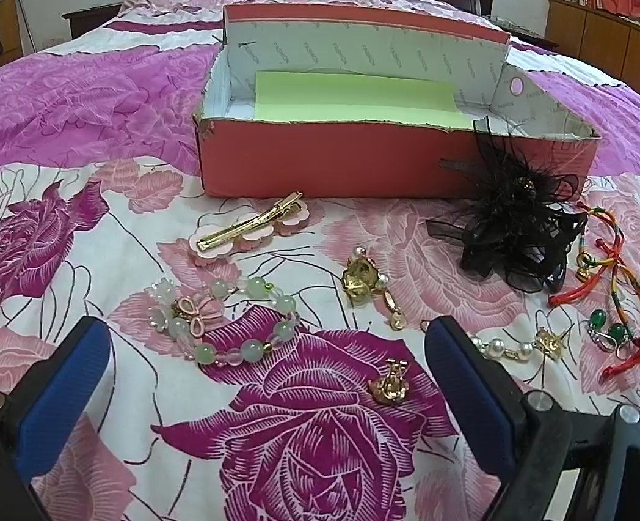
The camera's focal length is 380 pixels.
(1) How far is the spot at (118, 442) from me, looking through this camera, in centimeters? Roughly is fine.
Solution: 10 cm or so.
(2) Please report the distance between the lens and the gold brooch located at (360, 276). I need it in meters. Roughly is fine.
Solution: 0.16 m.
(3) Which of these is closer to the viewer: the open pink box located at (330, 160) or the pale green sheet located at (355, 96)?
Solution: The open pink box.
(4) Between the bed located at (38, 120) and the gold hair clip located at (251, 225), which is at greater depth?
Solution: It would be the bed.
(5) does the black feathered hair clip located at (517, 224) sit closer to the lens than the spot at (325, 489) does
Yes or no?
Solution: No.
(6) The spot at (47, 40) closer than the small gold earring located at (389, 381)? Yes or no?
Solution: No.
